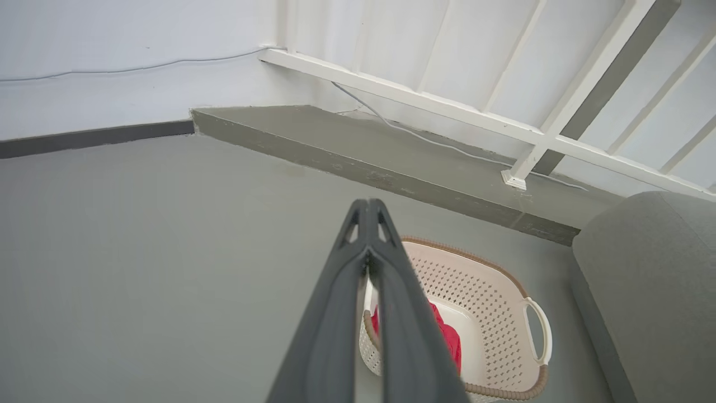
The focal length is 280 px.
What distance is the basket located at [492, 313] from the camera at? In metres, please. about 0.53 metres
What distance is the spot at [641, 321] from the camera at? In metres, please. about 0.44 metres
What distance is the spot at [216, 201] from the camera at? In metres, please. about 0.65 metres
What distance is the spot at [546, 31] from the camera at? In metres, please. about 0.67 metres
